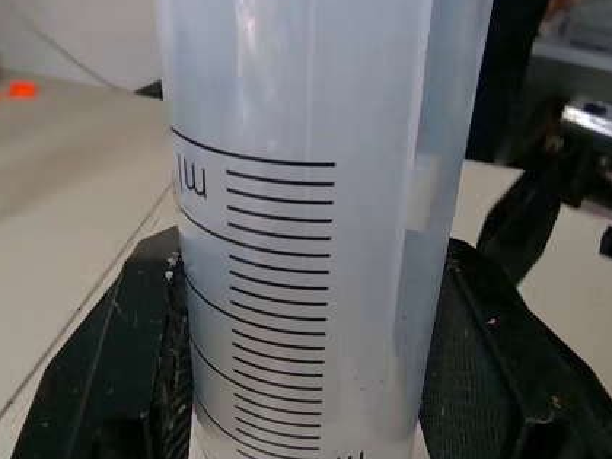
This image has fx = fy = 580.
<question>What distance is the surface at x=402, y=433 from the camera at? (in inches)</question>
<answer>3.5</answer>
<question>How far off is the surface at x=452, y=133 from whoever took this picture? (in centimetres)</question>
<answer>6.7</answer>
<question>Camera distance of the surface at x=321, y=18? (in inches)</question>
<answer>2.3</answer>
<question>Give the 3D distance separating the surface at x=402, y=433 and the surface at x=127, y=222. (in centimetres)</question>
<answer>37.0</answer>
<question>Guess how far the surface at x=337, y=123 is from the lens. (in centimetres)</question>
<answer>6.0</answer>
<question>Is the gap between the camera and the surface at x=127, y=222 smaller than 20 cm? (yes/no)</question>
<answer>no</answer>
